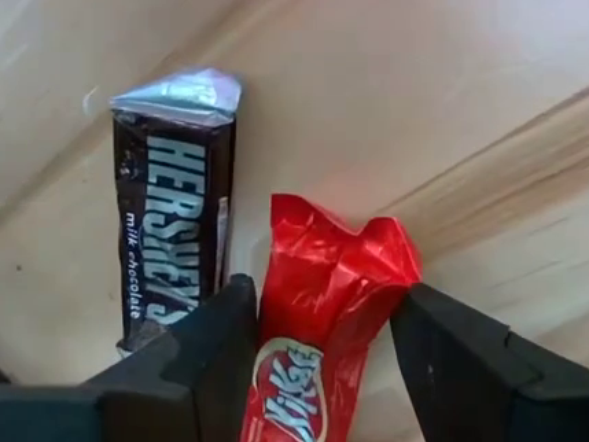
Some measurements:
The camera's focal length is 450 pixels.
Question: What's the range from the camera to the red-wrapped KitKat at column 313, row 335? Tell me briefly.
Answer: Estimated at 0.095 meters.

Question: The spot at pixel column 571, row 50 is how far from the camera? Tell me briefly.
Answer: Looks like 0.084 meters.

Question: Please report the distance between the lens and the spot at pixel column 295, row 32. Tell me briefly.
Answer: The camera is 0.092 meters from the spot at pixel column 295, row 32.

